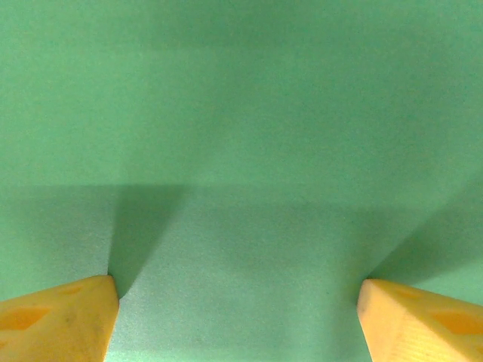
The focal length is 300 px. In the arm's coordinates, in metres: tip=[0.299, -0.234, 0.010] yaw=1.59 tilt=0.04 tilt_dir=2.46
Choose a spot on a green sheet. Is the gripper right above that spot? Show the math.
Green sheet: pixel (253, 156)
Going straight down, the gripper lands at: (239, 291)
Error right in the picture ≈ 0.003 m
Error up in the picture ≈ 0.046 m
Picture right, in the arm's axes = (cos(yaw), sin(yaw)) = (cos(1.59), sin(1.59)) = (-0.019, 1.000)
Picture up, in the arm's axes = (-sin(yaw), cos(yaw)) = (-1.000, -0.019)
Move = error right * picture right + error up * picture up = 0.003 * (-0.019, 1.000) + 0.046 * (-1.000, -0.019) = (-0.046, 0.002) m
Goal = tip + move = (0.299, -0.234) + (-0.046, 0.002) = (0.253, -0.232) m
Length of the move = sqrt((-0.046)^2 + 0.002^2) = 0.046 m
Lined up (within 0.02 m)? 0.046 >= 0.02, so no
